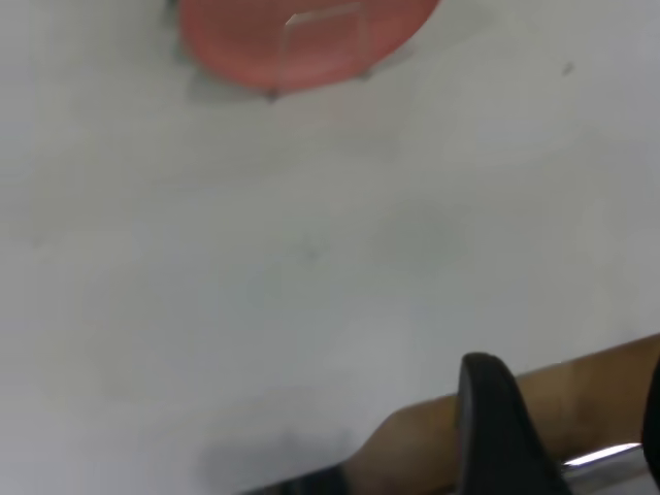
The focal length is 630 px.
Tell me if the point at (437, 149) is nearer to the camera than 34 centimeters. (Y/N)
N

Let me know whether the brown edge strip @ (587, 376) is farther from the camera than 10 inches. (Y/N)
Y

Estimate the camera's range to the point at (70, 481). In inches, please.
17.8 inches

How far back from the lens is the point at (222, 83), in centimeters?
53.6 centimeters

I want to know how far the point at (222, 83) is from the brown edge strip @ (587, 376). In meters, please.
0.378 meters

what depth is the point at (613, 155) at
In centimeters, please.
53.8 centimeters

